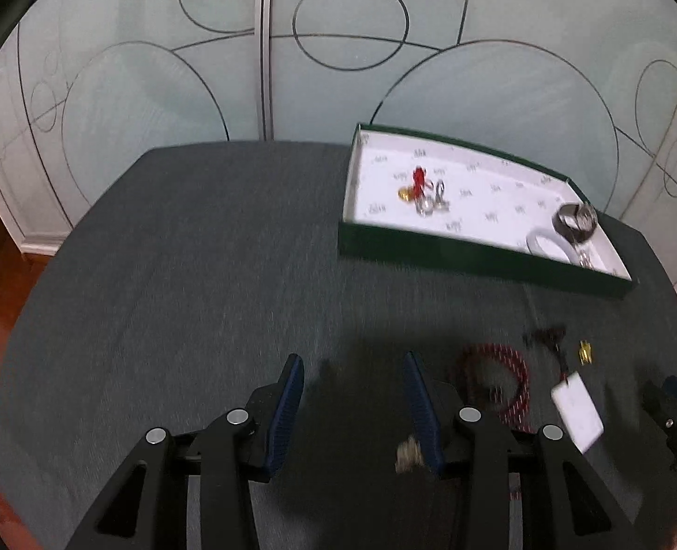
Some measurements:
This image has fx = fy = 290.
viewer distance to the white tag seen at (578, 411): 13.3 centimetres
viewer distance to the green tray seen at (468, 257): 20.1 centimetres
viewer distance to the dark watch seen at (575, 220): 28.6 centimetres
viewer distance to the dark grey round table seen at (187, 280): 19.8 centimetres
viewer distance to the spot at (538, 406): 14.2 centimetres
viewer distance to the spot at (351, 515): 10.7 centimetres
